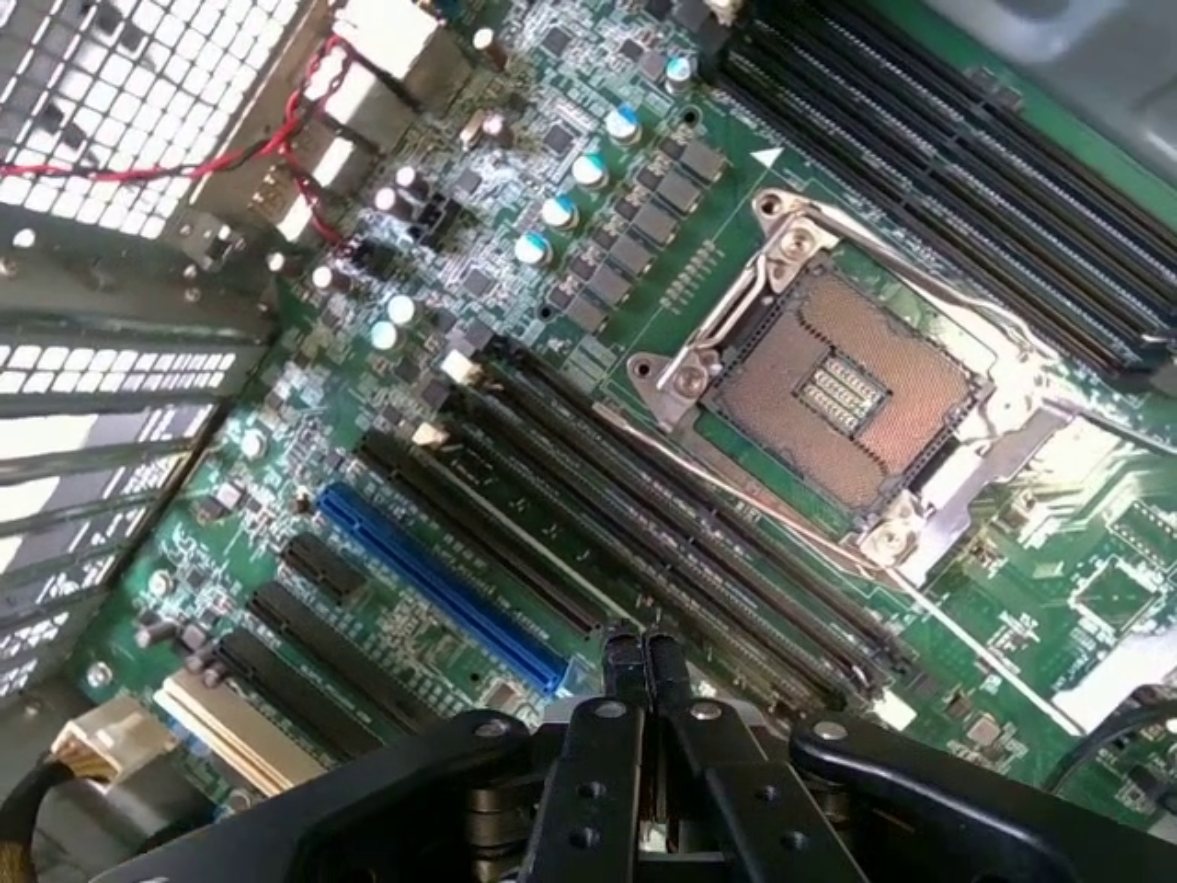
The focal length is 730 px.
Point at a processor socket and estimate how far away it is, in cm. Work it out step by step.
Pixel: (835, 398)
Opposite edges: (712, 307), (999, 483)
Size in pixels = sqrt((999 - 712)^2 + (483 - 307)^2) = 337 px
Real size ≈ 8.7 cm
Distance from the camera = focal length * real size / size in pixels = 730 * 8.7 / 337 = 18.8 cm
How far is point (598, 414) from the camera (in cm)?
20.4
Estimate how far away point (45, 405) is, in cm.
15.9
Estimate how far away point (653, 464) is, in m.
0.204
